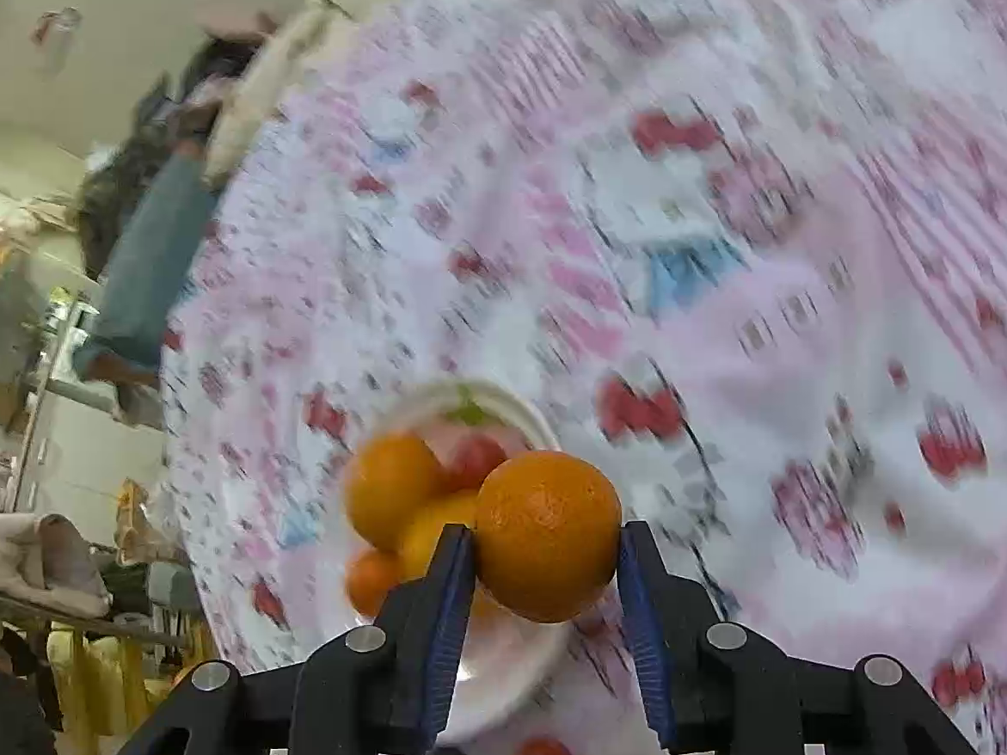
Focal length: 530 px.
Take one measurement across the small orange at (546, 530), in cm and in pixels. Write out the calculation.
Physical span ≈ 4.3 cm
Edges: (536, 620), (555, 451)
Span in pixels = √((555 - 536)² + (620 - 451)²) = 170 px
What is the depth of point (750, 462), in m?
0.196
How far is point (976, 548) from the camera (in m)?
0.132
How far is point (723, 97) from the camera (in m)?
0.242
